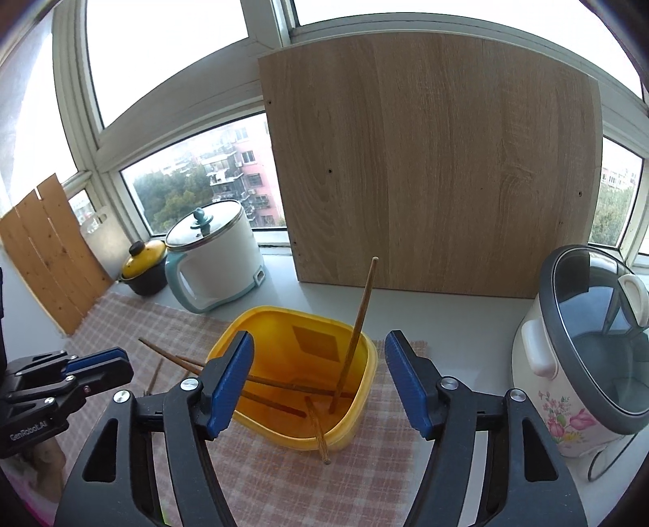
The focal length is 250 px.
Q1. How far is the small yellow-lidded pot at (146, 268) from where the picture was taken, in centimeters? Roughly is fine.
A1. around 50 cm

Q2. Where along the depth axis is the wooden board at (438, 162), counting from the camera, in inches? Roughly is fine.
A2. around 11 in

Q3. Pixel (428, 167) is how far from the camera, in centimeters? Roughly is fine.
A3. around 30 cm

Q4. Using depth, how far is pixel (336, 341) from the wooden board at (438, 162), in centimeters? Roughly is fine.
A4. around 26 cm

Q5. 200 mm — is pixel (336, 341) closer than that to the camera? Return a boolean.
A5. false

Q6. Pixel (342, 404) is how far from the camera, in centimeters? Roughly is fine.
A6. around 28 cm

